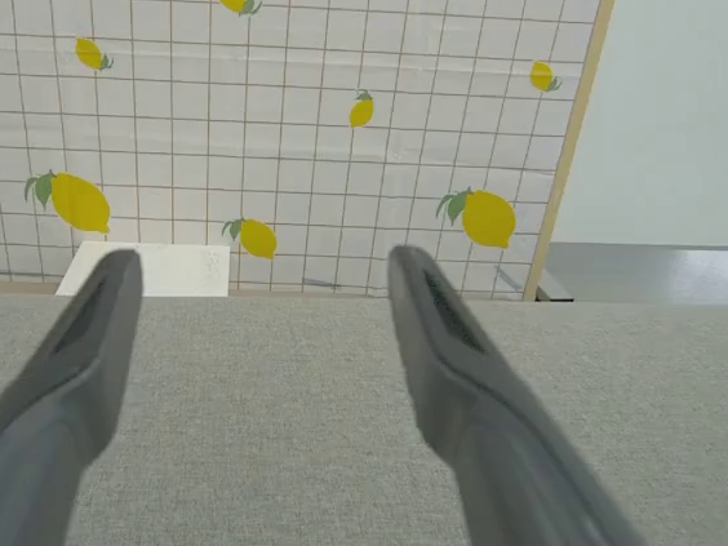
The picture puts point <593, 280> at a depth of 119.9 cm.
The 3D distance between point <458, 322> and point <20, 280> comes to 93.1 cm.
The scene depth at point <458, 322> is 10.9 cm.
